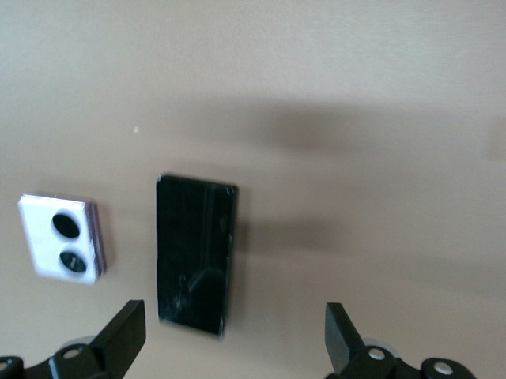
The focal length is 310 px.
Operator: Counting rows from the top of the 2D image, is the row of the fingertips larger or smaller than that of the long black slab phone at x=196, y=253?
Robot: Larger
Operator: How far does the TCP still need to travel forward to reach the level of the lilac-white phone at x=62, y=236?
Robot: About 0.137 m
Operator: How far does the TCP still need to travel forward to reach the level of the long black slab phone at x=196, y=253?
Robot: About 0.107 m
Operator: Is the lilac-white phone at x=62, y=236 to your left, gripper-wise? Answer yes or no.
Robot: Yes
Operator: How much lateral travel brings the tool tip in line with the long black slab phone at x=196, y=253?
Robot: Left: 0.042 m
